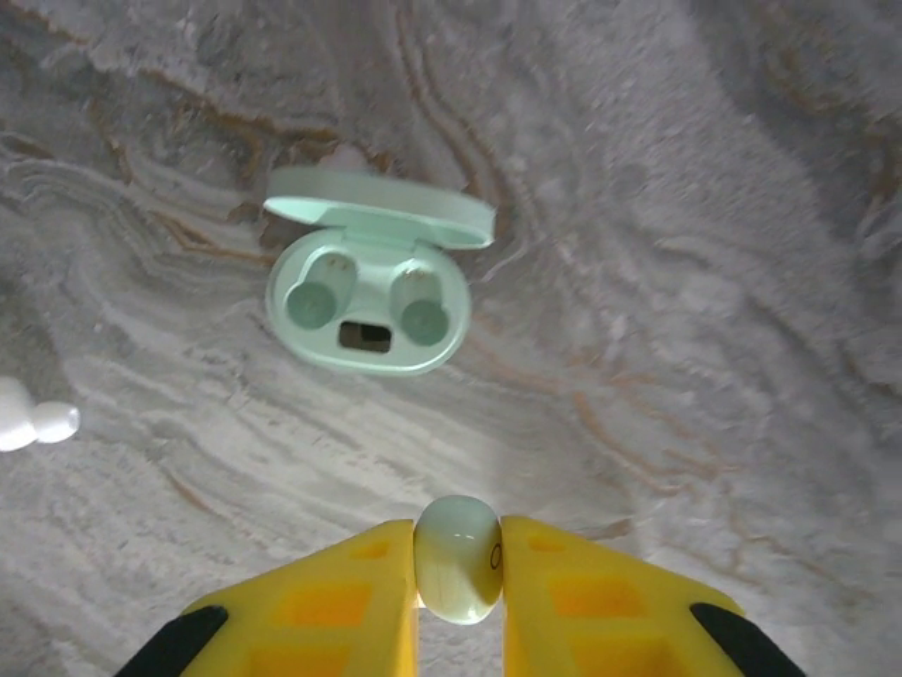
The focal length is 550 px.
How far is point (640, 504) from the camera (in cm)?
19.4
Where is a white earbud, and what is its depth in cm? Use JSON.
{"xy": [31, 421], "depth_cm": 15.5}
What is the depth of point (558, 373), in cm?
18.8
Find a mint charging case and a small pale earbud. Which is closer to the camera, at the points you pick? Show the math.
Mint charging case: pixel (369, 301), depth ≈ 16.2 cm
Small pale earbud: pixel (458, 566), depth ≈ 8.3 cm
Depths: 8.3 < 16.2
Closer: small pale earbud
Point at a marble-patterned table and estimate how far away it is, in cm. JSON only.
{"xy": [677, 254], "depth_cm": 19.4}
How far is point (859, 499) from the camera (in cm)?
20.6
